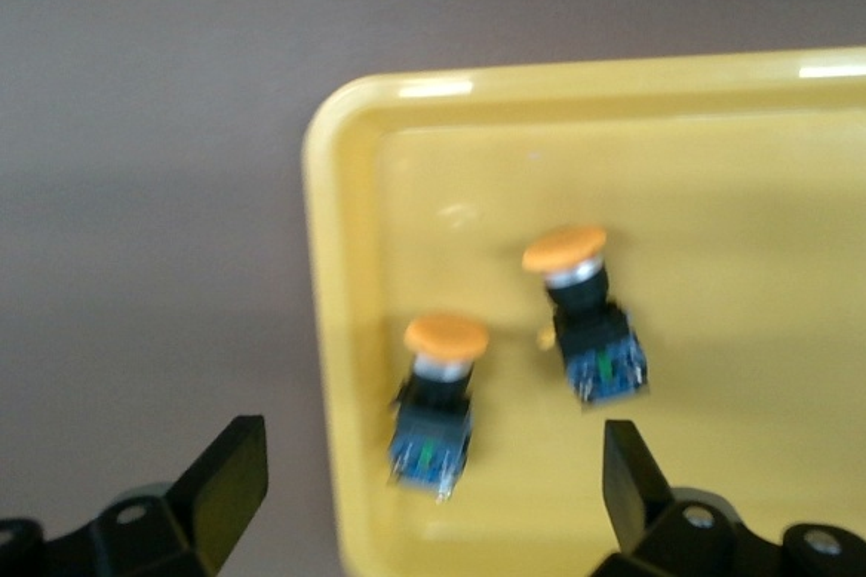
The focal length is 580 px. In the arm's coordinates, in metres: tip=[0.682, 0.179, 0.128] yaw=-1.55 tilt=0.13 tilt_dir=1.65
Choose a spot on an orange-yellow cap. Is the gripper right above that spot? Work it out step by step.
Orange-yellow cap: at (447, 338)
Spot straight below the gripper: (486, 309)
Offset right in the image: about -0.016 m
Offset up in the image: about -0.008 m
Image right, in the arm's axes = (cos(yaw), sin(yaw)) = (cos(-1.55), sin(-1.55)) = (0.021, -1.000)
Image up, in the arm's axes = (-sin(yaw), cos(yaw)) = (1.000, 0.021)
Move = offset right * image right + offset up * image up = -0.016 * (0.021, -1.000) + (-0.008) * (1.000, 0.021) = (-0.008, 0.016) m
New position = tip + move = (0.682, 0.179) + (-0.008, 0.016) = (0.674, 0.195) m
Distance to move = sqrt((-0.008)^2 + 0.016^2) = 0.018 m
Lined up (within 0.02 m)? 0.018 < 0.02, so yes
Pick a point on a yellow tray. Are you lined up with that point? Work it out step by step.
Yellow tray: at (765, 190)
Spot straight below the gripper: (486, 309)
Offset right in the image: about 0.132 m
Offset up in the image: about 0.060 m
Image right, in the arm's axes = (cos(yaw), sin(yaw)) = (cos(-1.55), sin(-1.55)) = (0.021, -1.000)
Image up, in the arm's axes = (-sin(yaw), cos(yaw)) = (1.000, 0.021)
Move = offset right * image right + offset up * image up = 0.132 * (0.021, -1.000) + 0.060 * (1.000, 0.021) = (0.063, -0.131) m
New position = tip + move = (0.682, 0.179) + (0.063, -0.131) = (0.745, 0.048) m
Distance to move = sqrt(0.063^2 + (-0.131)^2) = 0.145 m
Lined up (within 0.02 m)? 0.145 >= 0.02, so no
